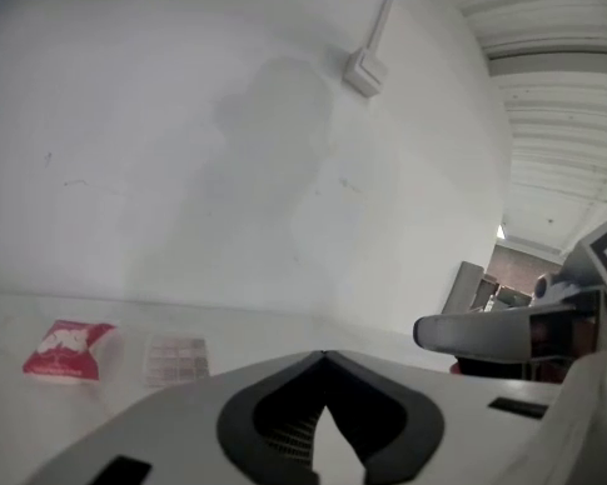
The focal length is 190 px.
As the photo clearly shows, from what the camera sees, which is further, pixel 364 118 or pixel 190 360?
pixel 364 118

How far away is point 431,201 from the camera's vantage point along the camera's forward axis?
1.836 feet

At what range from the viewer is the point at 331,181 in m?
0.39

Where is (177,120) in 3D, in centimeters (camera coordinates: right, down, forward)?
(-19.4, -19.1, 23.6)

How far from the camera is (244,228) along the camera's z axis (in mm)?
328

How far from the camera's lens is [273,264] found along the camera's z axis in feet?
1.20

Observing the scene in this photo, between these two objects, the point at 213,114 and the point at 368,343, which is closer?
the point at 213,114

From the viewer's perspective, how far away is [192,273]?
29.6cm

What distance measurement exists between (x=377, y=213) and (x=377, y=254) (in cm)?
11.5

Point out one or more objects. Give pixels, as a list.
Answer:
- packet (66, 351)

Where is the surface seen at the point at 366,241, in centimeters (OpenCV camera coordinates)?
(16.2, -0.3, 47.2)

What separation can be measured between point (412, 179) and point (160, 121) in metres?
0.60

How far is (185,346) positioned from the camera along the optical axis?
20.7 cm

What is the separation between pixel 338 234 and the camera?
42.7cm

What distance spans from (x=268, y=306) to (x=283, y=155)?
0.30 metres

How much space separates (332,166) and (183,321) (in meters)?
0.40

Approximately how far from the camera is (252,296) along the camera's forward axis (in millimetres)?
355
